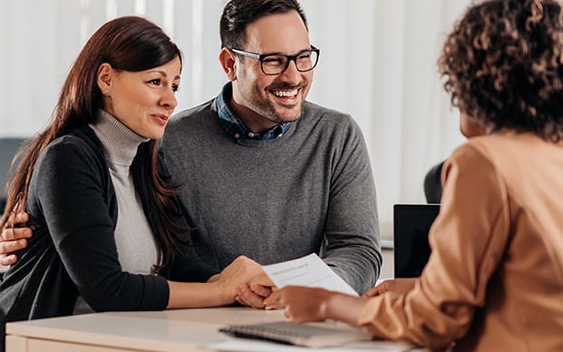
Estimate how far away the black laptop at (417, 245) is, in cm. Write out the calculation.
Edges: (416, 204), (416, 277)
Real size ≈ 13.0 cm
Size in pixels = 277 − 204 = 73 px
Focal length ≈ 1410 px
Depth = focal length × real size / size in pixels = 1410 × 13.0 / 73 = 251.1 cm
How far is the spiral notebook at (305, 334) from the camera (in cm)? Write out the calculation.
Edges: (220, 331), (370, 334)
Real size ≈ 22.3 cm
Size in pixels = √((370 − 220)² + (334 − 331)²) = 150 px
Depth = focal length × real size / size in pixels = 1410 × 22.3 / 150 = 209.6 cm
